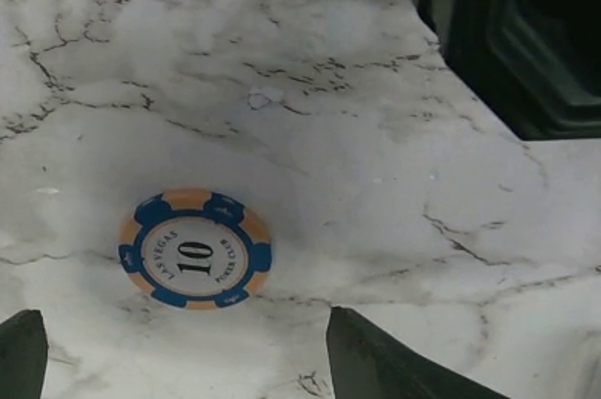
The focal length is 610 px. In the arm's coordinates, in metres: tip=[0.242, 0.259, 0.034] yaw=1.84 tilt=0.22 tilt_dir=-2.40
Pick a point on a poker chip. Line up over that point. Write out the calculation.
Poker chip: pixel (195, 247)
Spot straight below the gripper: (196, 270)
Error right in the image: about 0.000 m
Error up in the image: about 0.008 m
Image right, in the arm's axes = (cos(yaw), sin(yaw)) = (cos(1.84), sin(1.84)) = (-0.266, 0.964)
Image up, in the arm's axes = (-sin(yaw), cos(yaw)) = (-0.964, -0.266)
Move = error right * image right + error up * image up = 0.000 * (-0.266, 0.964) + 0.008 * (-0.964, -0.266) = (-0.008, -0.002) m
Target = tip + move = (0.242, 0.259) + (-0.008, -0.002) = (0.234, 0.257) m
Distance to move = sqrt((-0.008)^2 + (-0.002)^2) = 0.008 m
Already lined up (within 0.02 m)? 0.008 < 0.02, so yes
